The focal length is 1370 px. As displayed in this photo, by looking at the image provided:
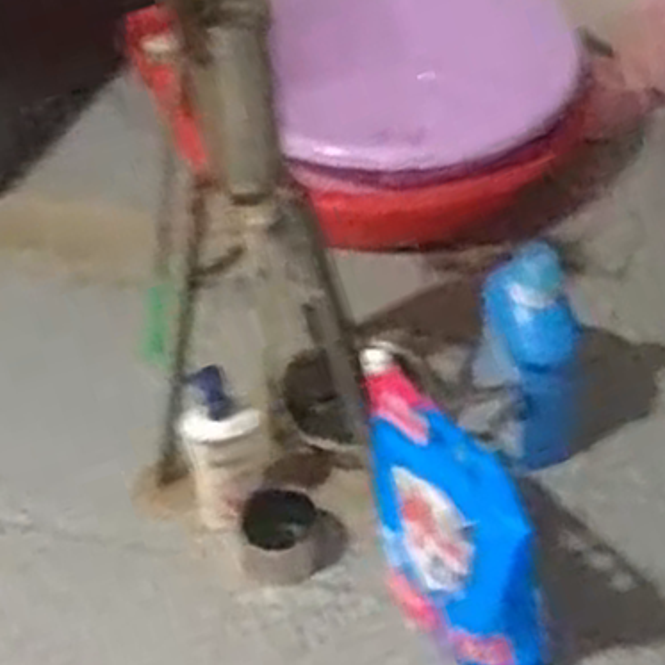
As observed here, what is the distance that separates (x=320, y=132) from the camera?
2291 mm

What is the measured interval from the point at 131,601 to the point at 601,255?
2.654ft

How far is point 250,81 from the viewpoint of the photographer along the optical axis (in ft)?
4.599

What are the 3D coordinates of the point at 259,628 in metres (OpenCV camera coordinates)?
(-0.085, 0.351, 1.625)

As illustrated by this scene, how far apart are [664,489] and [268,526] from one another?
495 mm

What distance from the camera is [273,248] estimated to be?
1533 mm

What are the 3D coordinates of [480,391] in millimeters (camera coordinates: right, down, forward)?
(197, 78, 1804)

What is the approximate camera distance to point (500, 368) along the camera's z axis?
172.1 centimetres

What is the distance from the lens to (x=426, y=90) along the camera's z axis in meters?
2.195

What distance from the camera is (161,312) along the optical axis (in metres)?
1.587

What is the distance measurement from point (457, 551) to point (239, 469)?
0.957ft

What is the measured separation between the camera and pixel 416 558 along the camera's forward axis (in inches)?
59.76

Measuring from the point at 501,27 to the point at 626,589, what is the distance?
0.926 m

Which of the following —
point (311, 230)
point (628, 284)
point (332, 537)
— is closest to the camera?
point (311, 230)

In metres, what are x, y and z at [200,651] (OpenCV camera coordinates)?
(-0.152, 0.372, 1.606)

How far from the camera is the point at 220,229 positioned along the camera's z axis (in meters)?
1.507

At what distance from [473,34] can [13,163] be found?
76.4 centimetres

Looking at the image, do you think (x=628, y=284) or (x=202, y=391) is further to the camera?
(x=628, y=284)

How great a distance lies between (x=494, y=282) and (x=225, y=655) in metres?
0.545

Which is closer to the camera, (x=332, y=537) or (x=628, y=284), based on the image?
(x=332, y=537)

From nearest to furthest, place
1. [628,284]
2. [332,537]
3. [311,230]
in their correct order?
[311,230] → [332,537] → [628,284]

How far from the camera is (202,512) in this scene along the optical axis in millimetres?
1707
